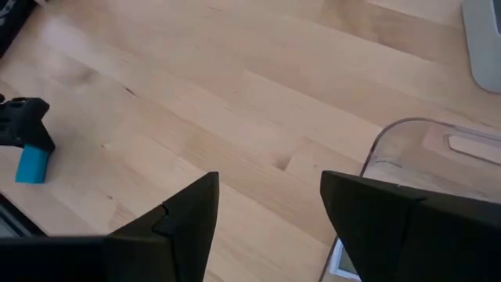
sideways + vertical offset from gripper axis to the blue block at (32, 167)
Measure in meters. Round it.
Left 0.33 m; down 0.11 m
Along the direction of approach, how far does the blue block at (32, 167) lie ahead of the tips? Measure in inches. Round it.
9 in
